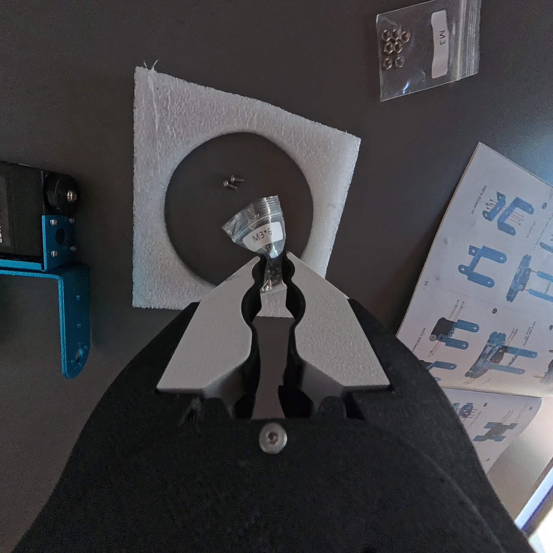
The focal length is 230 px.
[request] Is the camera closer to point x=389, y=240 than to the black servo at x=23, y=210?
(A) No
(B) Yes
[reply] A
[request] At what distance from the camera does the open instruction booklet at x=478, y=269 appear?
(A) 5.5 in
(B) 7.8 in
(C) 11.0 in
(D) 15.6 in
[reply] B
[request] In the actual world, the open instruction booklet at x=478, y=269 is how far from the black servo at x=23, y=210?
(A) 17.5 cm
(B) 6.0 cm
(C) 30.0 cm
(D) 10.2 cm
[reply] C
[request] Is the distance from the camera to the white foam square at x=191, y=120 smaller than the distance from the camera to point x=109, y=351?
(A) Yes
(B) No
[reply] A
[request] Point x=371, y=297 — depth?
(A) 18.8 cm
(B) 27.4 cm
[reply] A
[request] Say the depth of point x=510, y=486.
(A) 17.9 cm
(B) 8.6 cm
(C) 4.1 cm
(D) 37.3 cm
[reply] D
